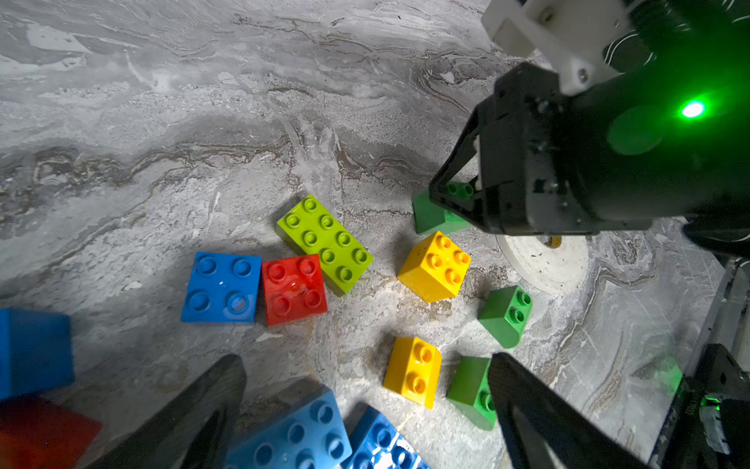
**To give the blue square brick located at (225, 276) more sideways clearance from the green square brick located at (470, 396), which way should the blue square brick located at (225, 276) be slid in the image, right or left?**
left

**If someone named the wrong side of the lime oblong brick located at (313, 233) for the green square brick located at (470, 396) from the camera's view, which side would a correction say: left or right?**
right

